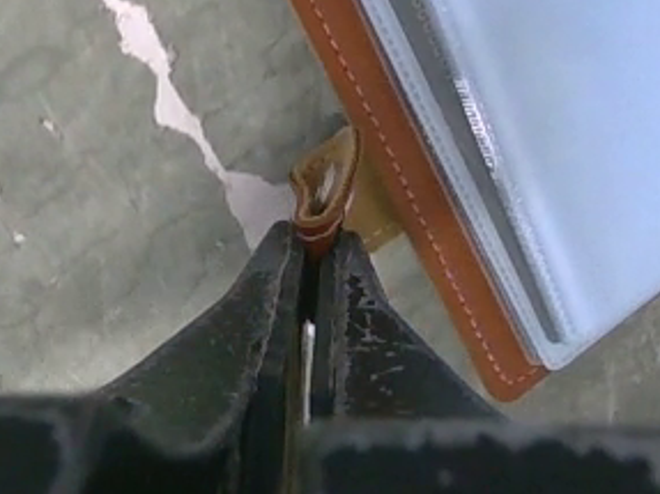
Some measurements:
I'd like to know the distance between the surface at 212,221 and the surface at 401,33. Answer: about 47 millimetres
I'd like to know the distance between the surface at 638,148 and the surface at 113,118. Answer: about 88 millimetres
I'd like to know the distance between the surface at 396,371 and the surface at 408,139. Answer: about 66 millimetres
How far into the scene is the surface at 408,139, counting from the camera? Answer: about 148 millimetres
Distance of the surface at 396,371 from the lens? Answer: about 90 millimetres
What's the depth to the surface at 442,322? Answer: about 176 millimetres
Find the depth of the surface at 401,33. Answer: about 138 millimetres
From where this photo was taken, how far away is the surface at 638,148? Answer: about 153 millimetres
